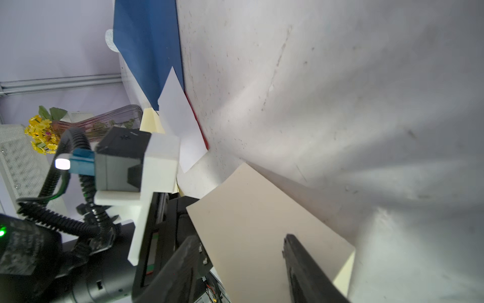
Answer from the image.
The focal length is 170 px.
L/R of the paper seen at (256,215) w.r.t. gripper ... right
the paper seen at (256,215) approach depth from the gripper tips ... 30 millimeters
